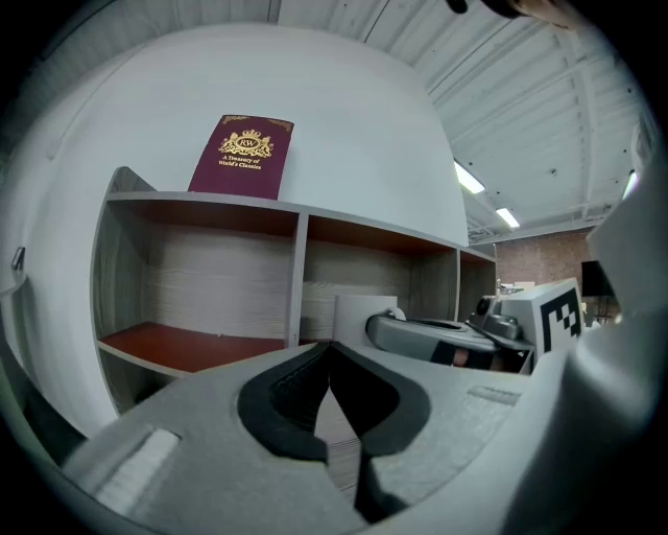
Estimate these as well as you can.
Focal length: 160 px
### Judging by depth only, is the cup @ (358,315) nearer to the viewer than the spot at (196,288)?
Yes

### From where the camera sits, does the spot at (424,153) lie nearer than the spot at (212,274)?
No

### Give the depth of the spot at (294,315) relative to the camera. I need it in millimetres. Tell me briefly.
The range from the camera to the spot at (294,315) is 170 mm.

